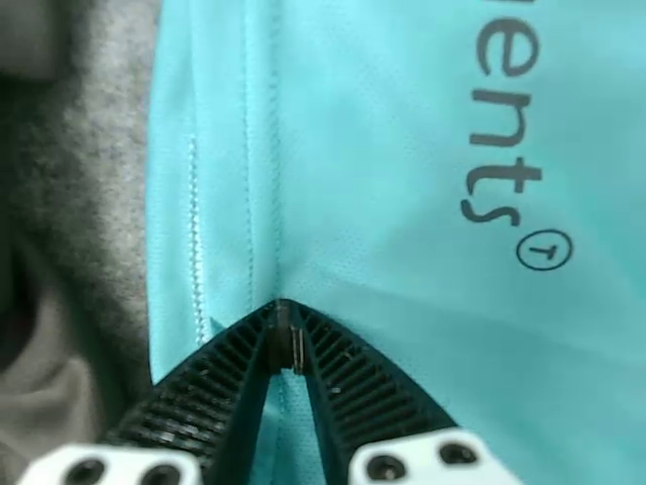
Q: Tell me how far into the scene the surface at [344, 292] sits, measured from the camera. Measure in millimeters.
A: About 115 millimeters.
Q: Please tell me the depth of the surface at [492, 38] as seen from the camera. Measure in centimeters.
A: Close to 10.2 centimeters.
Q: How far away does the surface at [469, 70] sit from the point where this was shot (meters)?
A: Roughly 0.103 meters from the viewpoint.
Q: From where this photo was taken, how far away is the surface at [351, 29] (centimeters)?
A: It's 10.1 centimeters away.
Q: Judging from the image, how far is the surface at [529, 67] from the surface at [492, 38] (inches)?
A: About 0.4 inches.
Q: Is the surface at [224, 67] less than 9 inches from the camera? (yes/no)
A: yes
